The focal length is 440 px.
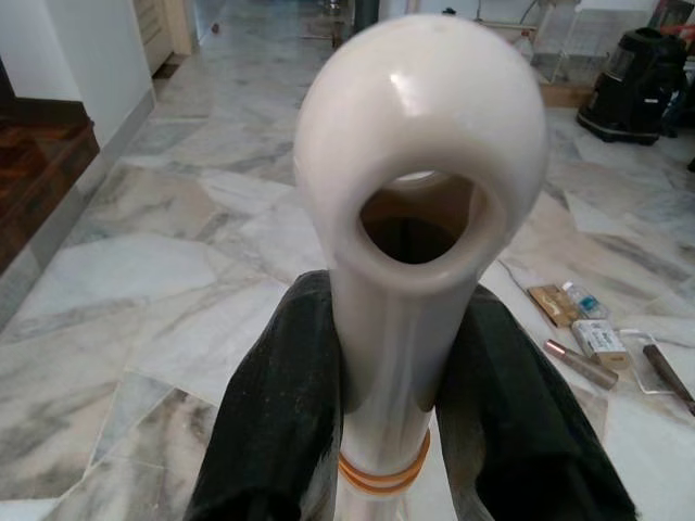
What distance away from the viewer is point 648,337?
1.102m

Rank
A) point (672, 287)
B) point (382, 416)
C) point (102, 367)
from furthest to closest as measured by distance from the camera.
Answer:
1. point (672, 287)
2. point (102, 367)
3. point (382, 416)

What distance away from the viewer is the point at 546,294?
45.98 inches

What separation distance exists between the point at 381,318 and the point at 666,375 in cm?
120.2

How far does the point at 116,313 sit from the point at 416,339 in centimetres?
115.1

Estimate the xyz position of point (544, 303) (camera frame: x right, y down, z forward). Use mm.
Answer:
(498, 115, 1145)

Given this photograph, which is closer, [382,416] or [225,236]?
[382,416]

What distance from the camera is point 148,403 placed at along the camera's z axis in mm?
894

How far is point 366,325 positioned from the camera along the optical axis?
65 millimetres

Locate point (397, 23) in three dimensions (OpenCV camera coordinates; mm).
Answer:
(7, -35, 65)

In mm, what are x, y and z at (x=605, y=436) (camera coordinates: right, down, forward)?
(512, 360, 893)

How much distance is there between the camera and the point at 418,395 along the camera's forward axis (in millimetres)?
78

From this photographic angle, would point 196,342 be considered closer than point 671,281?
Yes

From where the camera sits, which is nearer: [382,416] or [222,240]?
[382,416]

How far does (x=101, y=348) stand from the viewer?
981 mm

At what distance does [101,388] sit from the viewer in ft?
2.994

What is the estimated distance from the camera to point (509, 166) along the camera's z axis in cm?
6.4

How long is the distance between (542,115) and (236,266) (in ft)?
3.906

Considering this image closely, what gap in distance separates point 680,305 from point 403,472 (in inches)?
55.26

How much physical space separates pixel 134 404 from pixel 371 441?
3.116 ft

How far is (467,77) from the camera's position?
6.0 cm

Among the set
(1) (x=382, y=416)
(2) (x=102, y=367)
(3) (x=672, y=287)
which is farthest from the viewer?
(3) (x=672, y=287)

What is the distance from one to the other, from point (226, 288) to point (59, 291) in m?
0.410
